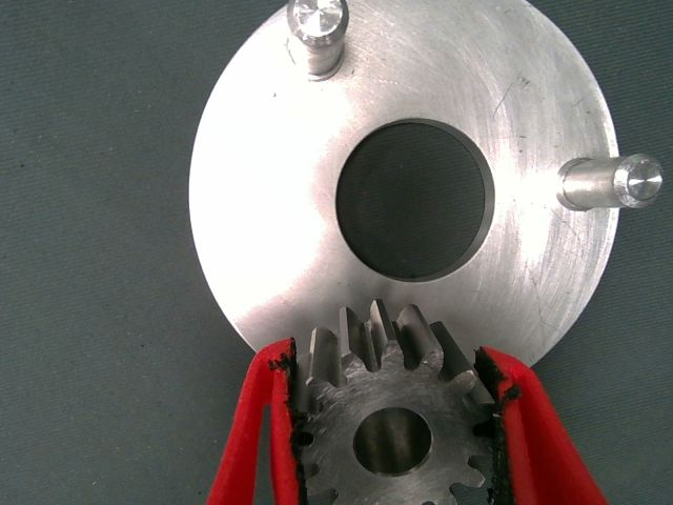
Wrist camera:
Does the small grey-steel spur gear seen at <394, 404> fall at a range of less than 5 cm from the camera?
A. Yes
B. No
B. No
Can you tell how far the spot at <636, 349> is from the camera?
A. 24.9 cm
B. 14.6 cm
B. 14.6 cm
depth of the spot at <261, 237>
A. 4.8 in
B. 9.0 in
A. 4.8 in
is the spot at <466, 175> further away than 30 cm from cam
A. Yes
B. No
B. No
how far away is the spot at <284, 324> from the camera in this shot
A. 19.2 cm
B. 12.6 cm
B. 12.6 cm
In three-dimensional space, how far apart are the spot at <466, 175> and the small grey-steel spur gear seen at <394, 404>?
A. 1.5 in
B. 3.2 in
B. 3.2 in
